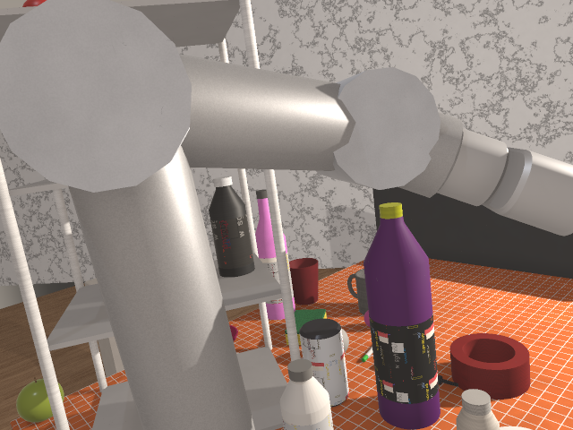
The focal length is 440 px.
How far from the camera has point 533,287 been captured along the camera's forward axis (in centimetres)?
101.8

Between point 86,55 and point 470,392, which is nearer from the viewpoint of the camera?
point 86,55

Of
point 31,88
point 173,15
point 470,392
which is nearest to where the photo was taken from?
point 31,88

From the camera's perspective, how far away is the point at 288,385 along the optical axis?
0.54 m

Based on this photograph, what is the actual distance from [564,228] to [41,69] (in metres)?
0.33

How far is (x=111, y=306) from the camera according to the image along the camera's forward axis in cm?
24.2

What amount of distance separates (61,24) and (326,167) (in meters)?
0.19

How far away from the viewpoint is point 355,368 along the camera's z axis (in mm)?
784

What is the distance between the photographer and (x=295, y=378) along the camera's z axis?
525mm

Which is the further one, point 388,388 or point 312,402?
point 388,388

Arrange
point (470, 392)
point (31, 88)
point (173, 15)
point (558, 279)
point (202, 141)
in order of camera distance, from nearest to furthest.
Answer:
point (31, 88)
point (202, 141)
point (470, 392)
point (173, 15)
point (558, 279)

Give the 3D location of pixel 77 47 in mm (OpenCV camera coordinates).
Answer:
(-92, -74, 195)

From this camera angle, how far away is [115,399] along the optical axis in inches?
30.69

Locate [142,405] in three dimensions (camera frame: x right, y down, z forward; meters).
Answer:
(-0.082, 0.109, 0.253)

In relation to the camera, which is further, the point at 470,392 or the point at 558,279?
the point at 558,279

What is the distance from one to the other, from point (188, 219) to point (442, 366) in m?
0.65

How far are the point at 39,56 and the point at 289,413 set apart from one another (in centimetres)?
46.1

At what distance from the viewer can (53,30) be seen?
192 millimetres

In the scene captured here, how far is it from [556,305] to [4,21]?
1055 mm

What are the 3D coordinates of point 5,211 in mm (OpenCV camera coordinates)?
(-326, -4, 514)

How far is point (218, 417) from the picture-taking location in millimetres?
256

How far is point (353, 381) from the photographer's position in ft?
2.45

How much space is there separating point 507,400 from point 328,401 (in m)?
0.30
